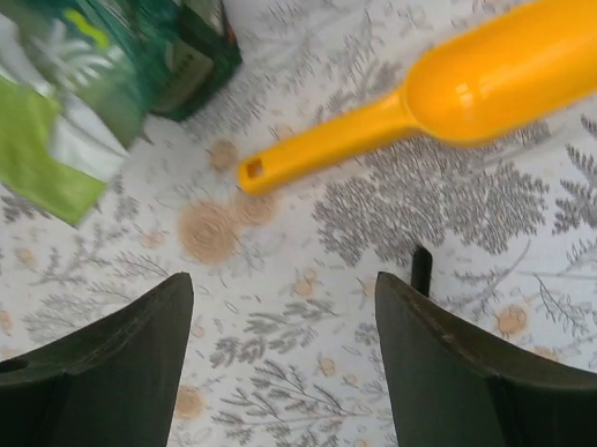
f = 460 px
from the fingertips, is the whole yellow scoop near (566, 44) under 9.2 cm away Nope.
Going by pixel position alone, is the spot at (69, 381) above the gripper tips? Nope.
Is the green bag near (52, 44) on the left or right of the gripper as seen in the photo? left
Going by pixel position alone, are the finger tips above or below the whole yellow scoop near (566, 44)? Below.
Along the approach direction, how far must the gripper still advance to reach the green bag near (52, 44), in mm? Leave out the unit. 96
